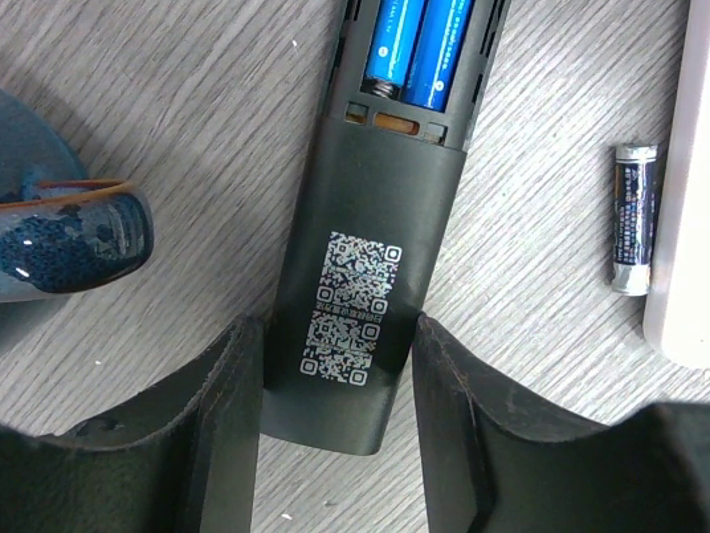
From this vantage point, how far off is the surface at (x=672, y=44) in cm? around 13.8 cm
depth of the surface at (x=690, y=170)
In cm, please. around 13.3 cm
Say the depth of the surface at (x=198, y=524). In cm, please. around 7.6 cm
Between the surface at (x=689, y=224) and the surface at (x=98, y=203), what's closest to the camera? the surface at (x=98, y=203)
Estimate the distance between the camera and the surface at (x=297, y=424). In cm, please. around 14.3 cm
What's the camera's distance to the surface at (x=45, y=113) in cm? around 13.2 cm
